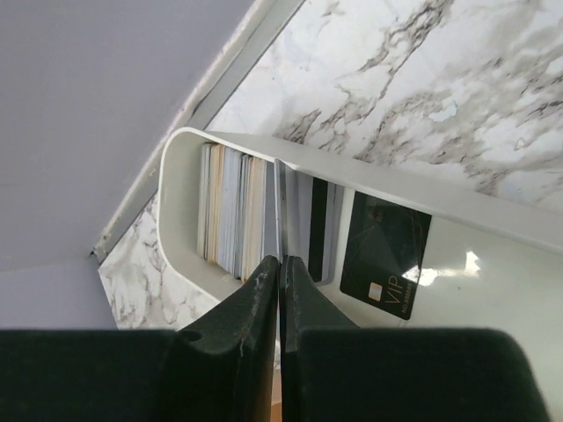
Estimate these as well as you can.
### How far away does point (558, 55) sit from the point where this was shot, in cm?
~17.3 cm.

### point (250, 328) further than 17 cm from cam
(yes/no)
No.

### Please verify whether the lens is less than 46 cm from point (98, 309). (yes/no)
No.

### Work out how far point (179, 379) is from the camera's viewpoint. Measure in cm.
~3.8 cm.

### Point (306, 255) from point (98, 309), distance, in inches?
~17.9 in.

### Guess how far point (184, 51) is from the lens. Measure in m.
~0.319 m.

